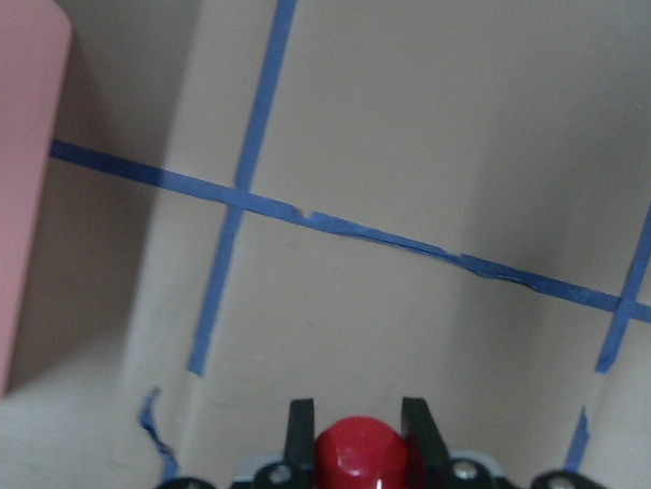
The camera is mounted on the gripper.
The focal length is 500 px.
1. distance from camera to point (159,333)? (Unit: centimetres) No need to be exact.
Around 29 centimetres.
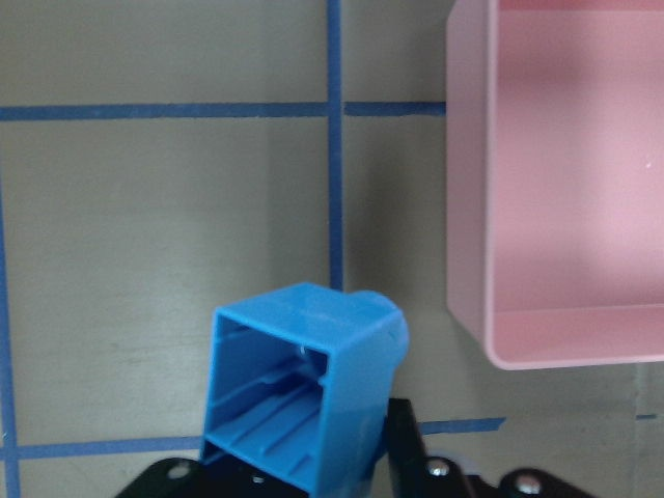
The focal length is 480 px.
2. distance from camera to point (176,315)? (Unit: centimetres) No need to be exact.
Around 35 centimetres.
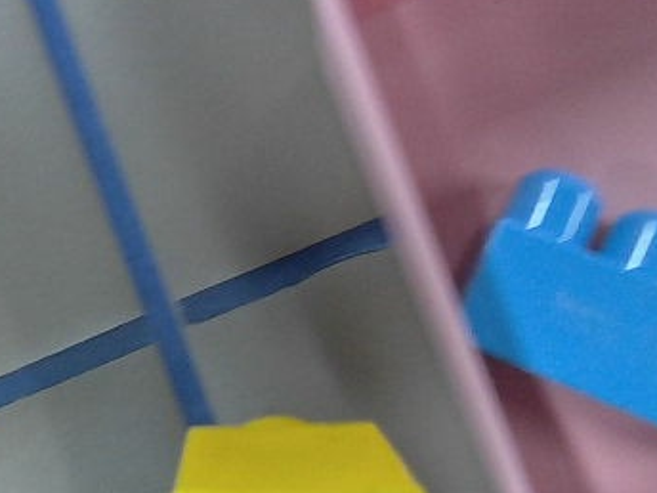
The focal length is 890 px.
3. distance from camera to point (293,176)? (Unit: centimetres) No need to be exact.
Around 30 centimetres.
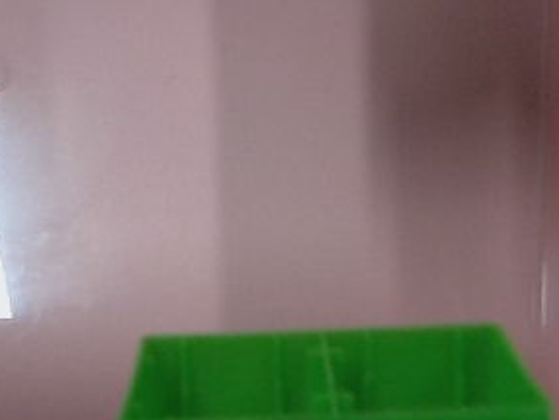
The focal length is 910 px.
4. distance from camera to point (554,413)? (Unit: centimetres) No need to be exact.
Around 26 centimetres.
